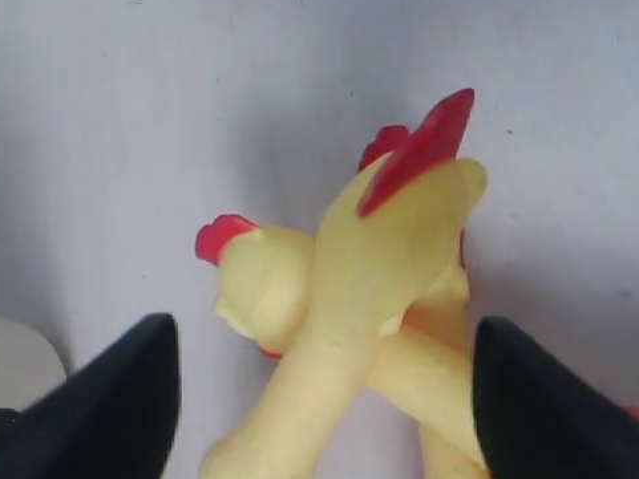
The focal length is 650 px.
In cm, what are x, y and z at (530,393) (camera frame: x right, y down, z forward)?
(2.9, 2.1, 9.3)

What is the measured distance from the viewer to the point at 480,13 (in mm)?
298

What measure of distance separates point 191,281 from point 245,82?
10.7 centimetres

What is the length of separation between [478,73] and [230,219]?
0.445ft

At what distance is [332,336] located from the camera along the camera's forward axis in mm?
192

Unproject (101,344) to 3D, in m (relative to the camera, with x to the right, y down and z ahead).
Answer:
(-0.109, 0.052, 0.334)

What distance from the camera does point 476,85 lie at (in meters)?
0.292

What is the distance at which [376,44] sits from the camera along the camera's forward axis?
316 millimetres

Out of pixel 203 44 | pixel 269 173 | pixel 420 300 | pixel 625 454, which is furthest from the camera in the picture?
pixel 203 44

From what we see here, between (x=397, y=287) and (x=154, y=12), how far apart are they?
0.887ft

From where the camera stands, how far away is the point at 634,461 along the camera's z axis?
7.5 cm

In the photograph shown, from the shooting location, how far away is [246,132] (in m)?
0.333

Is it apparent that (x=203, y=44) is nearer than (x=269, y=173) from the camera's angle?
No

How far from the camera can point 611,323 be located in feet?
0.834

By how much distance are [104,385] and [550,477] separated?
6.0cm

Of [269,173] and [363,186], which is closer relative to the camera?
[363,186]

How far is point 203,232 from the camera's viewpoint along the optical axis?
0.254 m

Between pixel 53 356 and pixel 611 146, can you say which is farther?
pixel 53 356

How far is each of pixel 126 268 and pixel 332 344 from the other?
17.8 cm

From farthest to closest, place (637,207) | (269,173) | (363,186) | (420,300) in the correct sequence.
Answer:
(269,173)
(637,207)
(420,300)
(363,186)

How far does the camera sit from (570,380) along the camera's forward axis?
0.314 ft

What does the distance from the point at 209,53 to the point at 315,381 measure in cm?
21.6

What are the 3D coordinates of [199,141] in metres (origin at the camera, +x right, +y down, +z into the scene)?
(-0.063, -0.052, 0.342)
